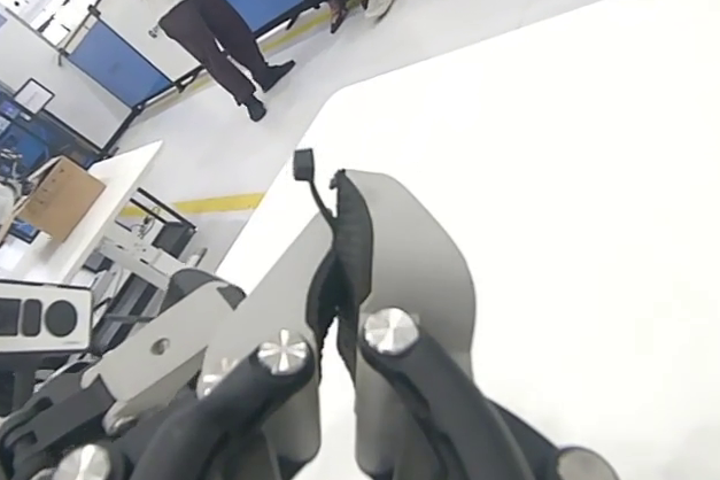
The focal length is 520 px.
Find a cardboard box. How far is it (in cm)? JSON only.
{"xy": [68, 192], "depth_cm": 159.2}
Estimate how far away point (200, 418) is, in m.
0.076
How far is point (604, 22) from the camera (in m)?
0.420
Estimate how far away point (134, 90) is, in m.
4.464
